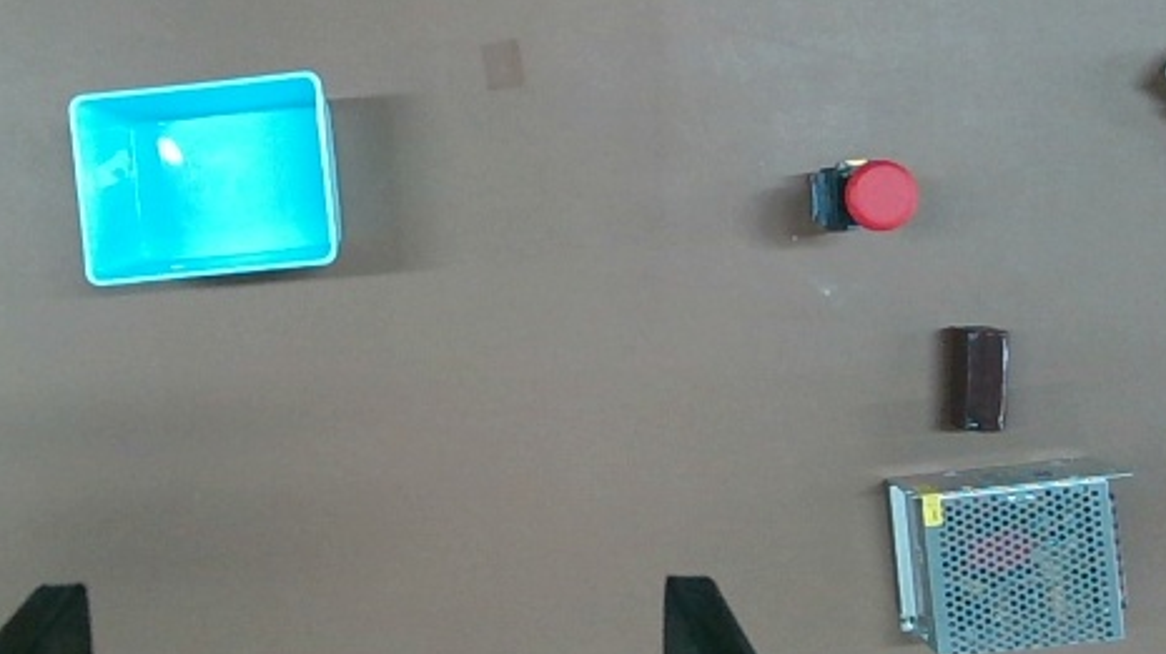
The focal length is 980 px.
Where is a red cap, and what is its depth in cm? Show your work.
Pixel: (878, 194)
Edges: (846, 195), (919, 195)
Size in pixels = 919 − 846 = 73 px
Real size ≈ 3.8 cm
Distance from the camera = focal length × real size ÷ size in pixels = 980 × 3.8 ÷ 73 = 51.0 cm
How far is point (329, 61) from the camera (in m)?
0.609
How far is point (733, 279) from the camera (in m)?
0.603
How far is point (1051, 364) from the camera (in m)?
0.597
